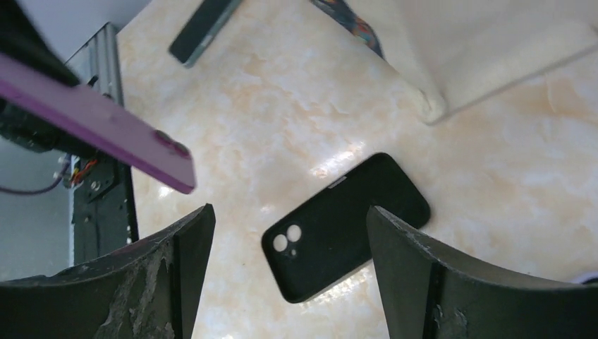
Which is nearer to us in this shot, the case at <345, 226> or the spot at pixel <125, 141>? the spot at pixel <125, 141>
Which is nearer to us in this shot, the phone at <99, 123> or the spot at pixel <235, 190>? the phone at <99, 123>
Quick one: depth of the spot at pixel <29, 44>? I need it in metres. 0.188 metres
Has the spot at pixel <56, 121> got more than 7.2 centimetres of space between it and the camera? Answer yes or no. yes
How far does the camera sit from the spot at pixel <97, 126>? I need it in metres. 0.187 metres
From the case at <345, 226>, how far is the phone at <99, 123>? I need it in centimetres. 20.6 centimetres
